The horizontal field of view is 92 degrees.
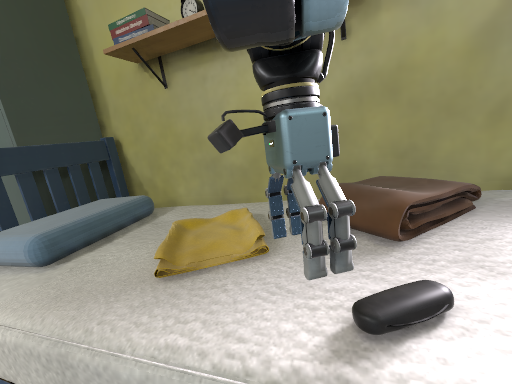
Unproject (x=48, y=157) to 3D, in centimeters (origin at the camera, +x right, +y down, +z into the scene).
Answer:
(-99.1, -16.5, 118.6)

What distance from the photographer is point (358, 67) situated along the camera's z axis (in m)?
1.011

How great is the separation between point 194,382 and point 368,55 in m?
1.164

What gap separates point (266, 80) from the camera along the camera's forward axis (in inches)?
10.00

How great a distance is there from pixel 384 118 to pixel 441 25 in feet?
1.150

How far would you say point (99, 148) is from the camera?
1429 millimetres

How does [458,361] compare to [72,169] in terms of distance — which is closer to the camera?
[458,361]

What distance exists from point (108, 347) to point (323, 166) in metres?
0.481

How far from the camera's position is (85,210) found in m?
1.054

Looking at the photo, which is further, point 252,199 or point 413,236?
point 252,199

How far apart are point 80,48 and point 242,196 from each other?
129.9 centimetres

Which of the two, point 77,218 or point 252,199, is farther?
point 252,199

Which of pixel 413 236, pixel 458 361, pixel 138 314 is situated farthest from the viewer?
pixel 413 236

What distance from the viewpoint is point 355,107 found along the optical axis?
105.2 cm

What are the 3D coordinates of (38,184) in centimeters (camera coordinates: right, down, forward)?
(-107.3, -3.7, 122.6)

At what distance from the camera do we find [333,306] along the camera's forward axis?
42.7cm

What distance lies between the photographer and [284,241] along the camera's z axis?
28.28 inches

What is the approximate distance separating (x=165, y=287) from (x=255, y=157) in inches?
32.11

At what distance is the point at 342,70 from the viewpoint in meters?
1.033

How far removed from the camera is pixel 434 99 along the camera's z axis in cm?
95.3

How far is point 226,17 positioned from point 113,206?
1087 mm

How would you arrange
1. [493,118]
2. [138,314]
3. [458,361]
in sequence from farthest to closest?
[493,118] > [138,314] > [458,361]

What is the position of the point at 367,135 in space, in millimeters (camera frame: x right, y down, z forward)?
(477, -242, 1063)
